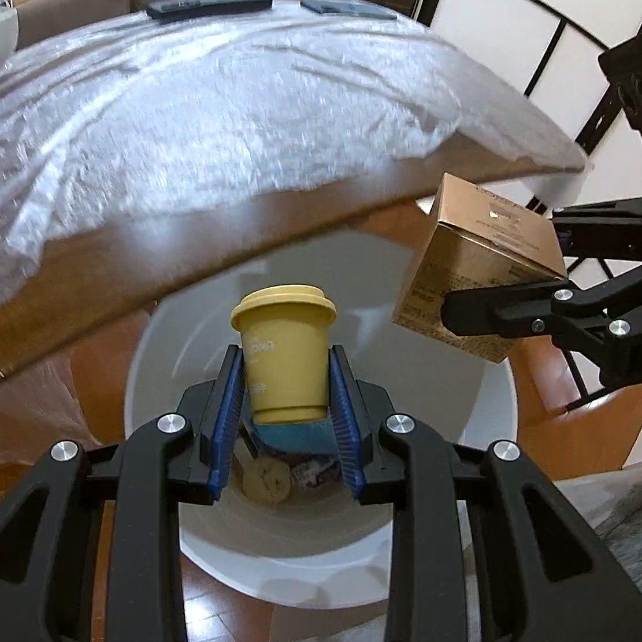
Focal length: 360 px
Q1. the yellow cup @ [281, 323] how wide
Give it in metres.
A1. Maybe 0.028 metres.

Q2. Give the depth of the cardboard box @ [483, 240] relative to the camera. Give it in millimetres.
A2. 122 millimetres, roughly.

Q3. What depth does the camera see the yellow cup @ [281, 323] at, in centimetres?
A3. Approximately 11.4 centimetres.

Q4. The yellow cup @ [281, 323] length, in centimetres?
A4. My estimate is 4.5 centimetres.

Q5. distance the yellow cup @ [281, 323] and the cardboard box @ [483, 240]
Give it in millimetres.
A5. Straight line: 84 millimetres.

